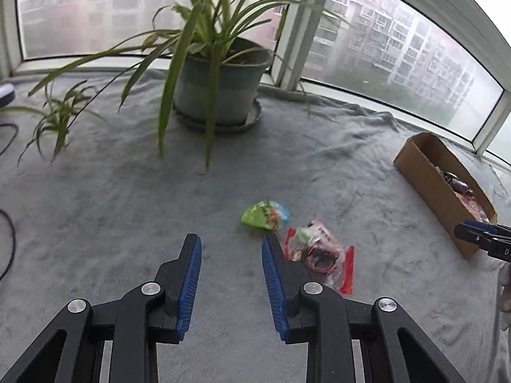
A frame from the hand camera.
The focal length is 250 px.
I'd like the distance from the camera to the green packet seen at (266, 214). Answer in cm. Just the number.
25.9
I'd like the distance from the camera to the grey blanket seen at (115, 211). Answer in cm. Just the number.
24.3
I'd like the distance from the camera to the red packet seen at (322, 256). Answer in cm. Just the number.
22.3
